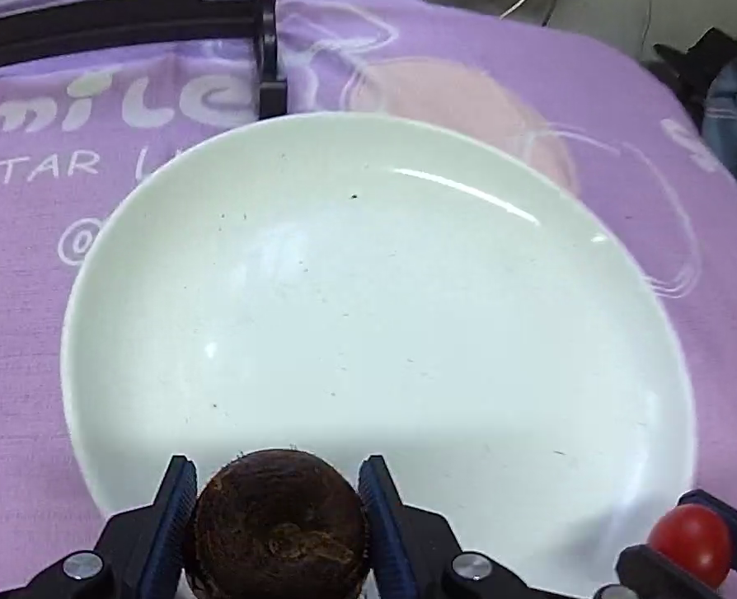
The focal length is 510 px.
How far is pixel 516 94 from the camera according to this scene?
0.356 metres

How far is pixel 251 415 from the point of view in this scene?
17.5 cm

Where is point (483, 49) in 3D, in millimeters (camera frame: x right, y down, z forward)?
(106, -213, 391)

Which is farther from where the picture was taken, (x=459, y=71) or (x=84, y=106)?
(x=459, y=71)

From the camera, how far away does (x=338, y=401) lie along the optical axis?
18.6 centimetres

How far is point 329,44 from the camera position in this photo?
36.0 centimetres

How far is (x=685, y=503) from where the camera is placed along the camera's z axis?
0.133m

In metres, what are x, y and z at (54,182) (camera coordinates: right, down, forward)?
(-0.160, -0.066, 0.223)

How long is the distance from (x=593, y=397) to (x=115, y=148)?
27.2cm

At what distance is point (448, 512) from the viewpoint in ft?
0.554

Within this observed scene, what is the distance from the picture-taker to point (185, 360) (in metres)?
0.181

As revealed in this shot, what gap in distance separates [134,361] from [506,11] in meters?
1.083

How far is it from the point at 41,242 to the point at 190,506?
0.169 m

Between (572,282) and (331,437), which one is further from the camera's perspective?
(572,282)

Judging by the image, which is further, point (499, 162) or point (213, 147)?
point (499, 162)

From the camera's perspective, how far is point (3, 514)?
0.131m

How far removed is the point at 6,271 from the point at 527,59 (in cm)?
42.7
